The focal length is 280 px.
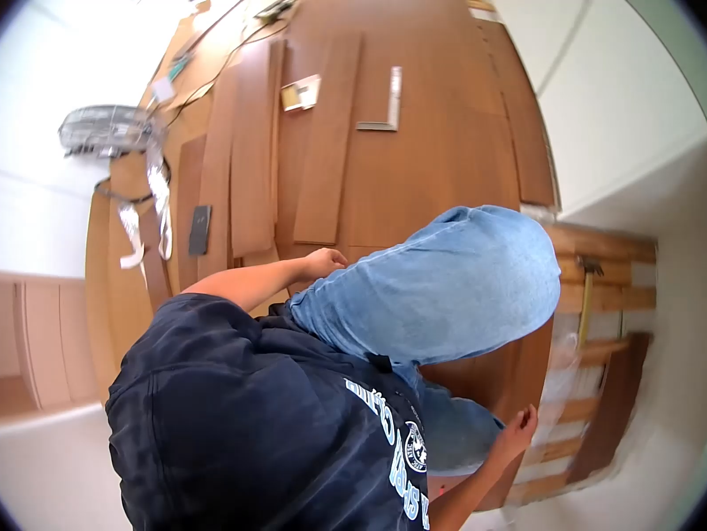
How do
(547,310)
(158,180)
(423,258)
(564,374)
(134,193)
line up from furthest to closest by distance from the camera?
1. (134,193)
2. (158,180)
3. (564,374)
4. (423,258)
5. (547,310)

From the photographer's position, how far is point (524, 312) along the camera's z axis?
206mm

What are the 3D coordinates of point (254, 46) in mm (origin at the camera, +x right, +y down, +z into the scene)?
(-427, -955, 850)

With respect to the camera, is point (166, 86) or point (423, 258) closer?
point (423, 258)

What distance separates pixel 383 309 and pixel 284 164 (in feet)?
2.207

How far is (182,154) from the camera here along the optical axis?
0.887 m

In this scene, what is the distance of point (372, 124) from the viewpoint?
76.7cm

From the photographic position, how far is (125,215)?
0.897 meters

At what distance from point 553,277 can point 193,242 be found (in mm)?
925

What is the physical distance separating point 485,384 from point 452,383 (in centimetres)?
10.2

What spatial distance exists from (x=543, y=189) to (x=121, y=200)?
163.6cm

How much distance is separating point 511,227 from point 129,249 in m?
1.316

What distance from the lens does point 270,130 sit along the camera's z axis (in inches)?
31.79

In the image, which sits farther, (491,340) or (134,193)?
(134,193)

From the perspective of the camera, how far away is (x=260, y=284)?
1.541 ft

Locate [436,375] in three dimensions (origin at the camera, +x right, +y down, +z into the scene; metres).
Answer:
(0.234, 0.310, 0.709)

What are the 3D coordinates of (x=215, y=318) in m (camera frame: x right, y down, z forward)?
(-0.144, 0.055, 0.258)

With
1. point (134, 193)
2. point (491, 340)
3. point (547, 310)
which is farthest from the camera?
point (134, 193)

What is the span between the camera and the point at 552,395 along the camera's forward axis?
0.627 meters

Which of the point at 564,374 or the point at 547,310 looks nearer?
the point at 547,310

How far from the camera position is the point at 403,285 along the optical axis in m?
0.280

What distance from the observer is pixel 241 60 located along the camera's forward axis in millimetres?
843

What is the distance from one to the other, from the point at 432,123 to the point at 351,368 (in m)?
0.752
